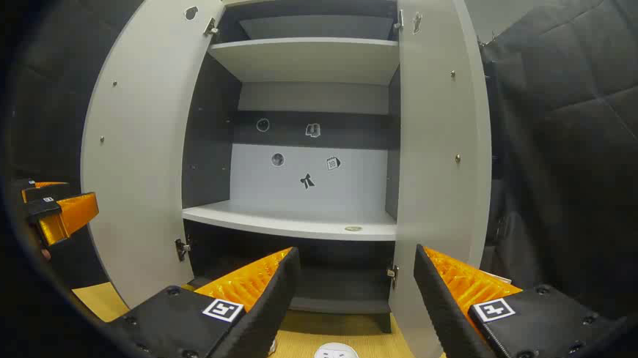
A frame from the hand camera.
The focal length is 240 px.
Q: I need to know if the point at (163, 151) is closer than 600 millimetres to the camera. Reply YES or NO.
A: YES
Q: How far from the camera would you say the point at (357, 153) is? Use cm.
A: ~69.3 centimetres
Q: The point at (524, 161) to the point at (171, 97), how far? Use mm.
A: ~1257 millimetres
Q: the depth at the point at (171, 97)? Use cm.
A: ~39.5 centimetres
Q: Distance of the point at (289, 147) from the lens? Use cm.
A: ~71.0 centimetres
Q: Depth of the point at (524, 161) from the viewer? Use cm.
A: ~72.8 centimetres
